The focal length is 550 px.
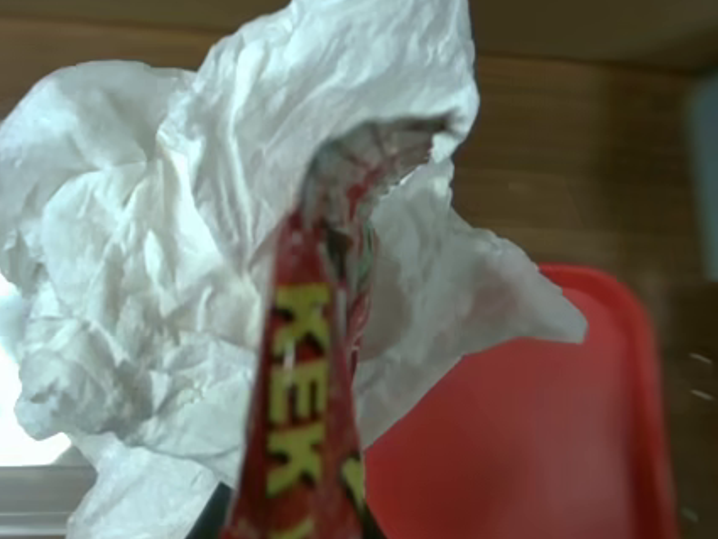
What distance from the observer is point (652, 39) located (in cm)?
42.3

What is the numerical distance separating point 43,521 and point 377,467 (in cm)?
20.3

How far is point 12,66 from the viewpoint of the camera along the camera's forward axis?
1.164 ft

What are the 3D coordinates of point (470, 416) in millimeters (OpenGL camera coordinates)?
(71, -96, -370)

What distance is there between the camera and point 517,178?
1.376 ft

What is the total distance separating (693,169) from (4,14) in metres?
0.529

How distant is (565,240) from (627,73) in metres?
0.157

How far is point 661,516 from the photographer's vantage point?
1.246ft

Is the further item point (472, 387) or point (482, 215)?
point (482, 215)

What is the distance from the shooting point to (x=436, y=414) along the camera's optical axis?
14.37 inches

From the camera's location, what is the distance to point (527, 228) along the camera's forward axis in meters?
0.412

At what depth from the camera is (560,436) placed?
0.381 m

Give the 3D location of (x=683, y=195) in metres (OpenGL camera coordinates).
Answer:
(0.245, 0.057, -0.446)

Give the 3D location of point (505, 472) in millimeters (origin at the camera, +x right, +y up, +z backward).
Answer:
(93, -131, -367)

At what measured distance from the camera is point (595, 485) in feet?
1.243

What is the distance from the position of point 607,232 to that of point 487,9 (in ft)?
0.598

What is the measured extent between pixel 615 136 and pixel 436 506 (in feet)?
1.005

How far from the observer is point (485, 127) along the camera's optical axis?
0.423m

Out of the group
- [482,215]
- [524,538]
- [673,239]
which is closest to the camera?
[524,538]

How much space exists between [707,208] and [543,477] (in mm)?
239

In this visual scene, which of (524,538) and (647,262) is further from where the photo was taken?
(647,262)

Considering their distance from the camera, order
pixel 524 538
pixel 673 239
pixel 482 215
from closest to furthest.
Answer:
pixel 524 538 < pixel 482 215 < pixel 673 239

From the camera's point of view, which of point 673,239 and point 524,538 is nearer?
point 524,538
